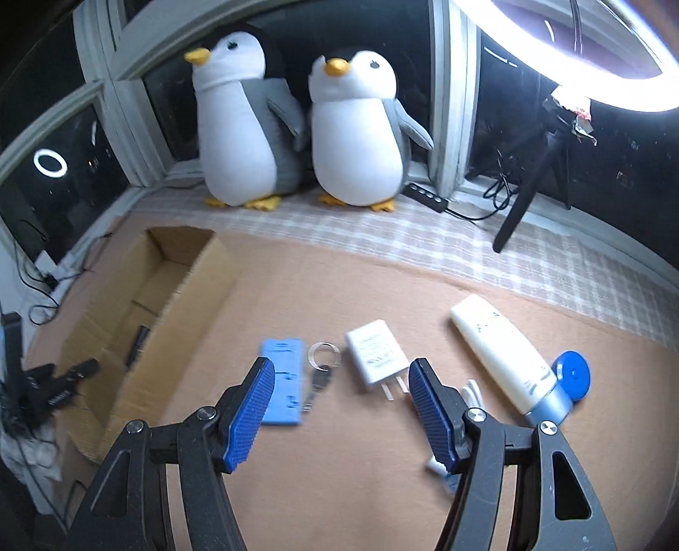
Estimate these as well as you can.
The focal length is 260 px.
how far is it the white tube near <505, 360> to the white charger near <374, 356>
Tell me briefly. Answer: Looks like 10.9 cm.
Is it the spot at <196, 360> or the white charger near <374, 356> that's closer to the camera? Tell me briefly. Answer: Going with the white charger near <374, 356>.
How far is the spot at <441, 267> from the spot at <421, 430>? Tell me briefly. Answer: Roughly 17.0 cm in a straight line.
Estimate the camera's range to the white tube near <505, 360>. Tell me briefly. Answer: Looks like 17.6 cm.
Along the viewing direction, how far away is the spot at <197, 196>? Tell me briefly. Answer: Around 43.9 cm.
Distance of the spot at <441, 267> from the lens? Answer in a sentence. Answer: It's 26.9 cm away.
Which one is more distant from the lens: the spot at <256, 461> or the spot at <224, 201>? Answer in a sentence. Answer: The spot at <224, 201> sits farther back.
